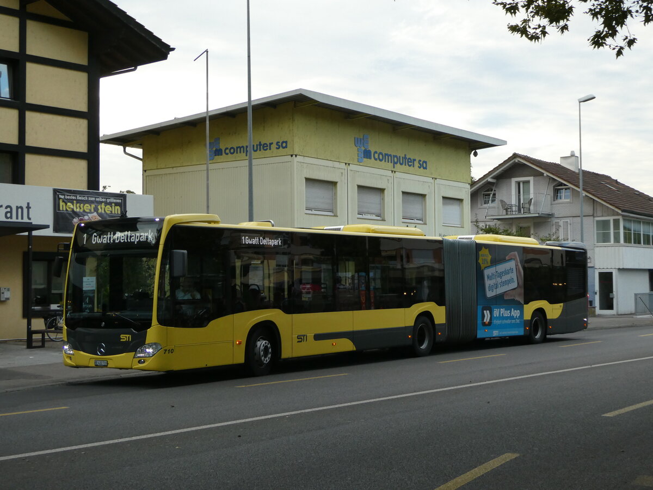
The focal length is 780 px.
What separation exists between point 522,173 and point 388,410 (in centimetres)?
4530

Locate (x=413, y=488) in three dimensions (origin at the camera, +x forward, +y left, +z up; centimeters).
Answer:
(605, -68, -190)

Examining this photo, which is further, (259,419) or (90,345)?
(90,345)

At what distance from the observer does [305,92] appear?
89.1ft

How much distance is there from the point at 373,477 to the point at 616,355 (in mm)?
13287

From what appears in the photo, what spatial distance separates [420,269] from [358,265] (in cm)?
244

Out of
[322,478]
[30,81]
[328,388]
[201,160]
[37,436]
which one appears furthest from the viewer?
[201,160]

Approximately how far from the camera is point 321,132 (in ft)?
95.2

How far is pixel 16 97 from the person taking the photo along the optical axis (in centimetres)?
2233

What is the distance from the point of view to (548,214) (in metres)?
51.4

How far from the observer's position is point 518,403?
34.2 feet

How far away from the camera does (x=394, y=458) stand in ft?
23.2

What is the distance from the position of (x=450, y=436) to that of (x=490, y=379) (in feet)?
17.8

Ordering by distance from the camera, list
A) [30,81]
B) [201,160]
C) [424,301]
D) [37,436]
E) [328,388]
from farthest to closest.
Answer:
[201,160], [30,81], [424,301], [328,388], [37,436]

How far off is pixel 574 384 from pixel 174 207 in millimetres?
22642

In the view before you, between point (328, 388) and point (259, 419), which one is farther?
point (328, 388)

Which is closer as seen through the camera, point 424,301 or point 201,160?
point 424,301

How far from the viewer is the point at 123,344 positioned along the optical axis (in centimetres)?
1280

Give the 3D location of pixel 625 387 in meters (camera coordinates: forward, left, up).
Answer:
(12.09, -4.66, -2.22)

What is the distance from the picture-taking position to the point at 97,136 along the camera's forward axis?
23.9 metres

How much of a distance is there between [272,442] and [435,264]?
39.3 ft

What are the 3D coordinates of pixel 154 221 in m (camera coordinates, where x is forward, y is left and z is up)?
(13.03, 2.89, 0.40)

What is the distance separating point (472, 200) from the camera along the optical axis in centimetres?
5669
